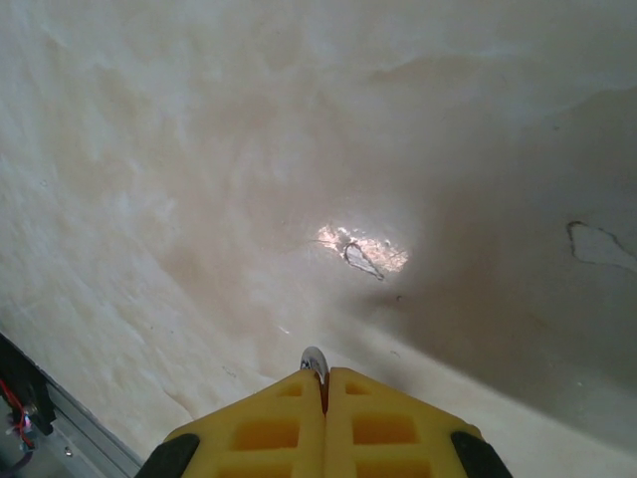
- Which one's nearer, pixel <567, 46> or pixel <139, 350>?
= pixel <567, 46>
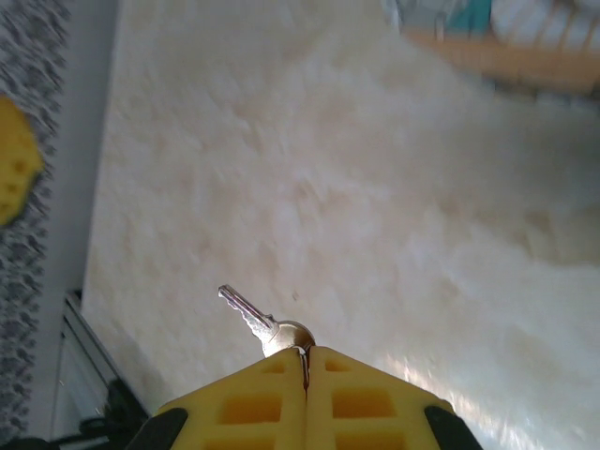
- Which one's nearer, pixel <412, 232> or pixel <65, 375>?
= pixel <412, 232>
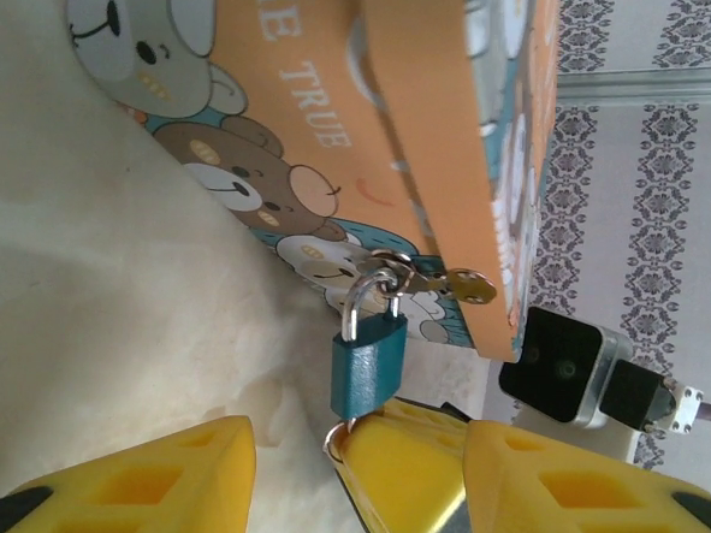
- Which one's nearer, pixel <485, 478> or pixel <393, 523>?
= pixel <485, 478>
